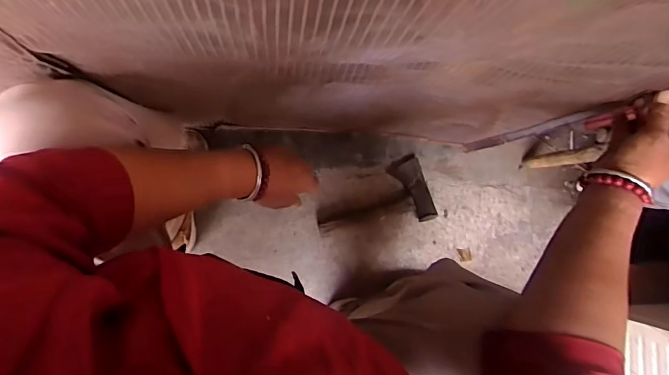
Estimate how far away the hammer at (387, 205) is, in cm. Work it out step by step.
Opposite edges: (317, 223), (427, 184)
Real span across the line of sight ≈ 24.7 cm
Span in pixels = sqrt((427 - 317)^2 + (223 - 184)^2) = 117 px
Focal length ≈ 430 px
Distance from the camera = focal length * real span / span in pixels = 430 * 24.7 / 117 = 90.8 cm
